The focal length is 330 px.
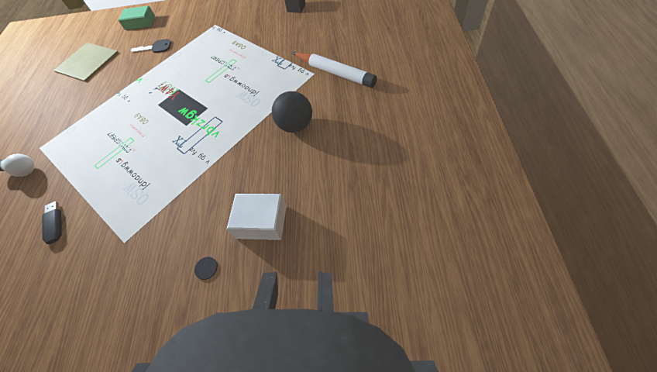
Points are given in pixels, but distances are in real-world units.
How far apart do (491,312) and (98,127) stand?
1.613 ft

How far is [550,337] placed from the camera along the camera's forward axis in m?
0.251

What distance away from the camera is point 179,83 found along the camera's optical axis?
0.454 m

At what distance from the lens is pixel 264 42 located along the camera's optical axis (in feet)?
1.578

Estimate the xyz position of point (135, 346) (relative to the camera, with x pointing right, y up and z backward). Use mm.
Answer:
(-165, -137, -281)

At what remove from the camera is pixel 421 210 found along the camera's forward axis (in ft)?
1.038

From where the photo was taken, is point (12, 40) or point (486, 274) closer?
point (486, 274)

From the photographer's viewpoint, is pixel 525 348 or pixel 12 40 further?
pixel 12 40

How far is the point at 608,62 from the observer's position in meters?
0.366

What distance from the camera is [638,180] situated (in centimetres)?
34.3

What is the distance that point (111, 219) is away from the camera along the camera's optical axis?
350mm

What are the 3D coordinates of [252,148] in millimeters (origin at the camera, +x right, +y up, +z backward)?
(-87, 43, -379)

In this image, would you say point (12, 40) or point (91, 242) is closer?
point (91, 242)

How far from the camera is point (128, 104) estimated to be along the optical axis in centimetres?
44.3

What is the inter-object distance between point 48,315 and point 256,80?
335mm

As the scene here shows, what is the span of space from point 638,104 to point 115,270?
549mm

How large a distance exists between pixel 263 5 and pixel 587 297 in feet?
2.103
